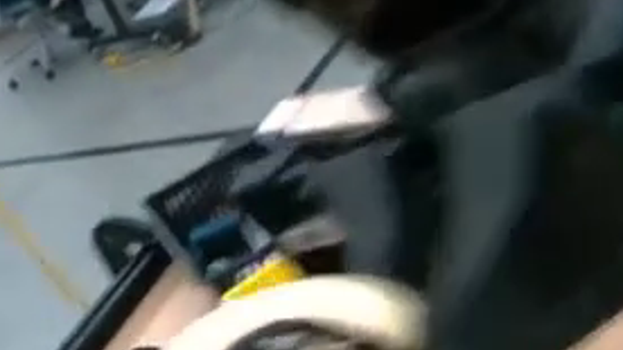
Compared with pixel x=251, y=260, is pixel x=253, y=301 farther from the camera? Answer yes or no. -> no
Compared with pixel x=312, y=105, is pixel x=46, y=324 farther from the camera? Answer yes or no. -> yes
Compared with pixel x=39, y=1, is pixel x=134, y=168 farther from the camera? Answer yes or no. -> no
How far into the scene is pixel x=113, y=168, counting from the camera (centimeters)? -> The depth is 321 cm.
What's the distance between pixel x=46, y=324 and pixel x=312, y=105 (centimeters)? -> Just about 182 cm.
